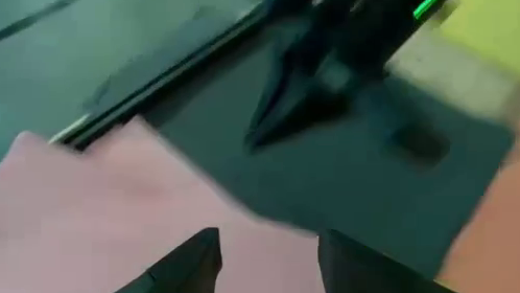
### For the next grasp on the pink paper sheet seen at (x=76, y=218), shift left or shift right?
Looks like left.

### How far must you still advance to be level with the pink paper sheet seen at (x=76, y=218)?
The pink paper sheet seen at (x=76, y=218) is 18.0 cm ahead.

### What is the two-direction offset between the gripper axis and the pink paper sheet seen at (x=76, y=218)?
The alignment correction needed for the pink paper sheet seen at (x=76, y=218) in the end effector's frame is 15.4 cm left and 7.6 cm down.

